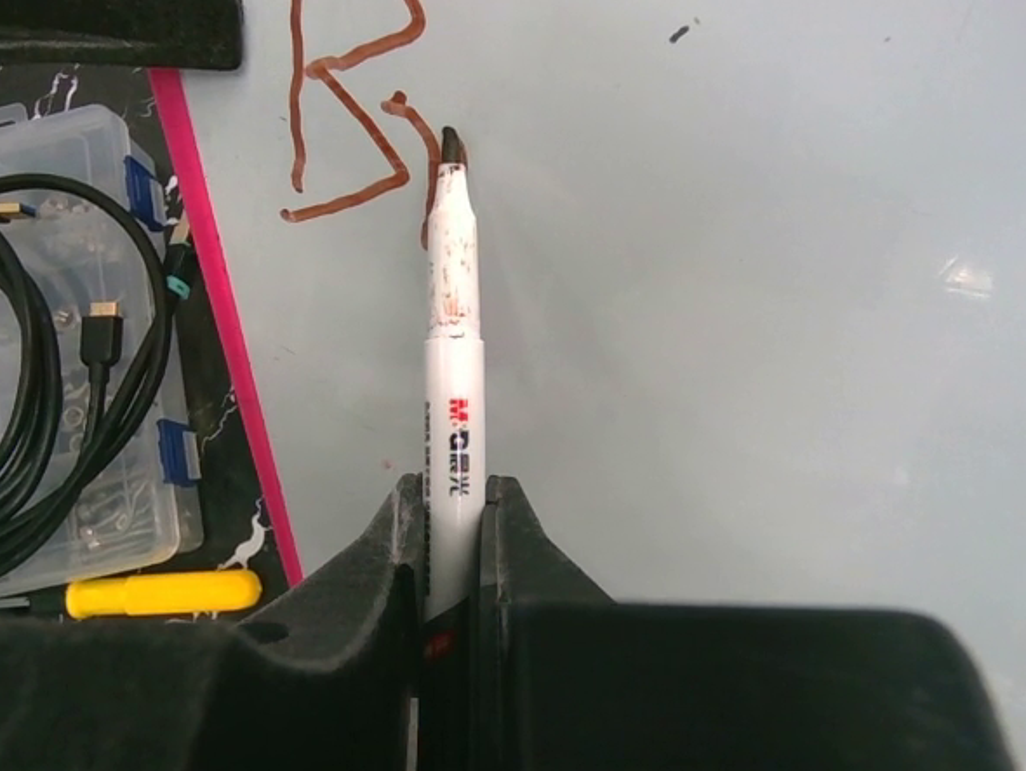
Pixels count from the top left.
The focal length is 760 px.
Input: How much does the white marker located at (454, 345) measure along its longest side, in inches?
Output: The longest measurement of the white marker located at (454, 345) is around 2.9 in.
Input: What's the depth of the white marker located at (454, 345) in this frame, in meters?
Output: The white marker located at (454, 345) lies at roughly 0.119 m from the camera.
